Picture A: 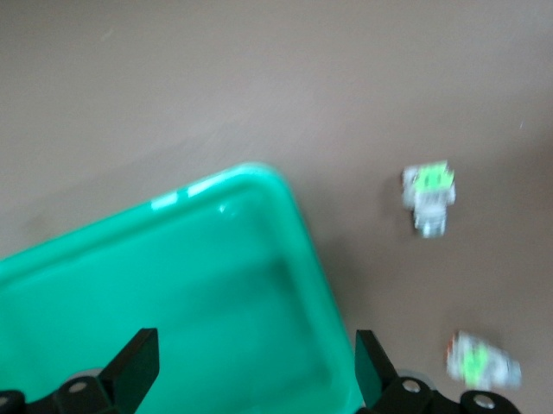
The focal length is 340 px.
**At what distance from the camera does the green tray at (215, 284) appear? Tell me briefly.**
33.0 centimetres from the camera.

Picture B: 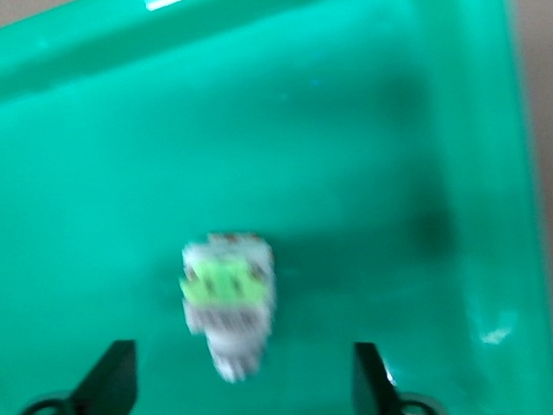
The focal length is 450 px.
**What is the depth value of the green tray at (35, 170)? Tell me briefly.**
The camera is 21.0 centimetres from the green tray at (35, 170).

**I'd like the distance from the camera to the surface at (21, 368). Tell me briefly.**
I'd estimate 26.1 centimetres.

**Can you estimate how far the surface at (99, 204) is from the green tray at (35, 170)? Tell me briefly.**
Somewhere around 3.4 centimetres.

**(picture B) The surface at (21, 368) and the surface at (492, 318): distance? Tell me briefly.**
The distance is about 25.5 centimetres.

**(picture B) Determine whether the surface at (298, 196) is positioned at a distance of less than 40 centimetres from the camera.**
Yes

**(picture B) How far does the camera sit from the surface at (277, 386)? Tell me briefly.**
It's 24.7 centimetres away.

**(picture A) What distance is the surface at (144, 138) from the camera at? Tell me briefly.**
About 30.6 centimetres from the camera.

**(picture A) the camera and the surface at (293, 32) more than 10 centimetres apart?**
Yes

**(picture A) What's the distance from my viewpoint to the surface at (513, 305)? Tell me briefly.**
34.9 centimetres or so.

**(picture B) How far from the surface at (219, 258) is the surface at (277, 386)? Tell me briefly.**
approx 9.1 centimetres

